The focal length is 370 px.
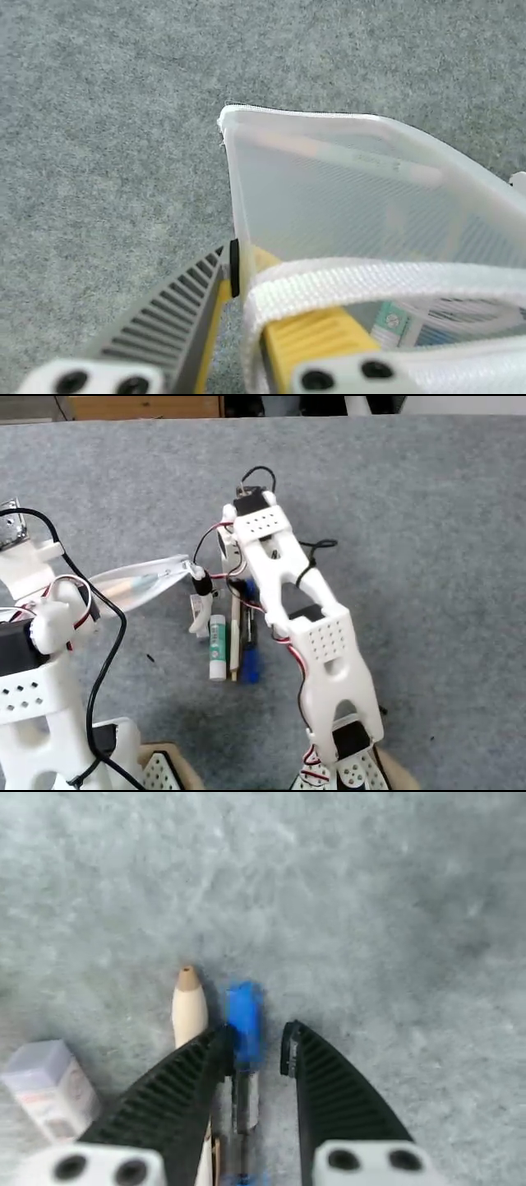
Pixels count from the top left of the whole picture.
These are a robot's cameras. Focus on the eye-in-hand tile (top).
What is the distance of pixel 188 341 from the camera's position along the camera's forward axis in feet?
0.27

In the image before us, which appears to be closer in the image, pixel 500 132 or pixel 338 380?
pixel 338 380

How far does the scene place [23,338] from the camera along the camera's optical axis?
255 millimetres

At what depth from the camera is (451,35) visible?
303 mm

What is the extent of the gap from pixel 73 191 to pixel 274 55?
0.18 meters

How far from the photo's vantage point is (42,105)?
0.862 feet

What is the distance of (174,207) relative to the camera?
0.888 feet

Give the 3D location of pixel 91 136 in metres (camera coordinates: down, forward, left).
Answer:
(-0.041, 0.266, 0.116)

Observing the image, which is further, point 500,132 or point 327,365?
point 500,132

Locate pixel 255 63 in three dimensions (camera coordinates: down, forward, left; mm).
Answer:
(-98, 282, 0)

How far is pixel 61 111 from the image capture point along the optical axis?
26.4 cm

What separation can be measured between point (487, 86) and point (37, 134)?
0.35m

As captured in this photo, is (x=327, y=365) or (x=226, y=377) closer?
(x=327, y=365)

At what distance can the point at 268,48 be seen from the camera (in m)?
0.28

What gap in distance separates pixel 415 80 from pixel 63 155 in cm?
27.1

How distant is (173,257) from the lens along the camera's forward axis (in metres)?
0.27

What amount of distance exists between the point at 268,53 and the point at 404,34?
111 millimetres
